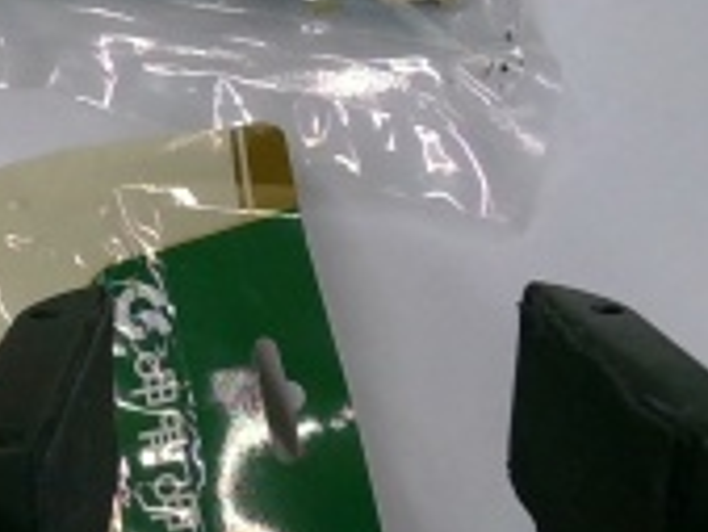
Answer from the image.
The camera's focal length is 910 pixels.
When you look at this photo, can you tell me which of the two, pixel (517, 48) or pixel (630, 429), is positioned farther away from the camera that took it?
It would be pixel (517, 48).
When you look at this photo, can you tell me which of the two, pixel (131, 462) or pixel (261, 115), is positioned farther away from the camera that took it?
It would be pixel (261, 115).
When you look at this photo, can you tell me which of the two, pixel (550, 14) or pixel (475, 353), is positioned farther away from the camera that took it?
It would be pixel (550, 14).
